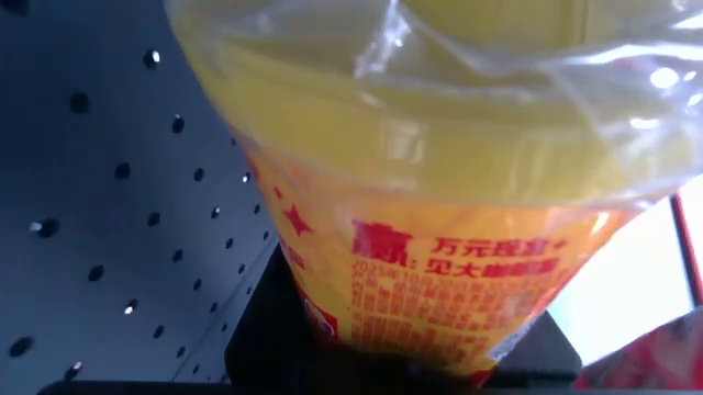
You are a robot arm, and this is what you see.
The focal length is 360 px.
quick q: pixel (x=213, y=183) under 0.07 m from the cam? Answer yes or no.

no

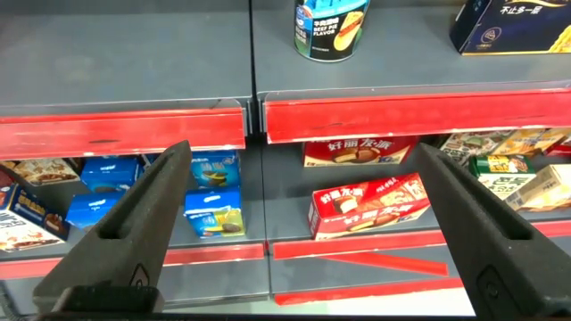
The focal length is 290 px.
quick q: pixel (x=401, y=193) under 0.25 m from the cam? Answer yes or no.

no

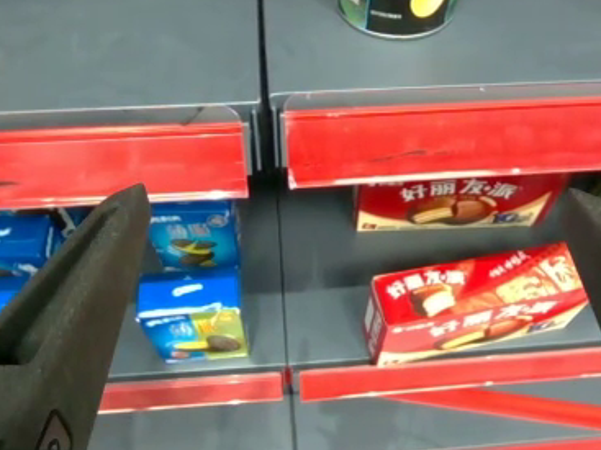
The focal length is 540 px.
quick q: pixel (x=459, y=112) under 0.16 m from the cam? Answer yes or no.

no

